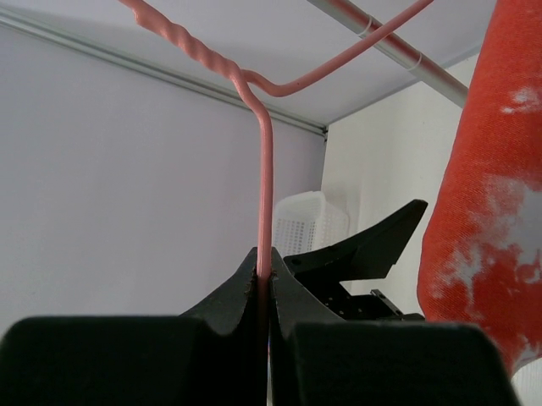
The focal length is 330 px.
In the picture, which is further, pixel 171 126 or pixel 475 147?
pixel 171 126

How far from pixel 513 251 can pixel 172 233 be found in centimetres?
78.3

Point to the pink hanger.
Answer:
[264, 185]

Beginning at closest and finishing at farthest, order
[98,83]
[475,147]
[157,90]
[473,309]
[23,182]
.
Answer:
[473,309], [475,147], [23,182], [98,83], [157,90]

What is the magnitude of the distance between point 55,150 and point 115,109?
6.49 inches

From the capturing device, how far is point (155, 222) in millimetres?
824

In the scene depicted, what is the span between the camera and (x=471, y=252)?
0.499ft

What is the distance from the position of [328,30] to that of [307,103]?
11.67 inches

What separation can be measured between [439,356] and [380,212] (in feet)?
2.39

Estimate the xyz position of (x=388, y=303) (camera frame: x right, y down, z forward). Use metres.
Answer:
(0.096, 0.080, 0.270)

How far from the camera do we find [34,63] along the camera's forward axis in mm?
730

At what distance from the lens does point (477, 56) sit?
1.926 ft

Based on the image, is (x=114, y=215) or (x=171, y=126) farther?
(x=171, y=126)

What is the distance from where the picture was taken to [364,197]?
784mm

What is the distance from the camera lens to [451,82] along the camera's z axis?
406mm

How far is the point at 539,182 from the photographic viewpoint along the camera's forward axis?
0.491ft

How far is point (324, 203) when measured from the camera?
752 mm

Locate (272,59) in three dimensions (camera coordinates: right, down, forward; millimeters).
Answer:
(3, -328, 740)
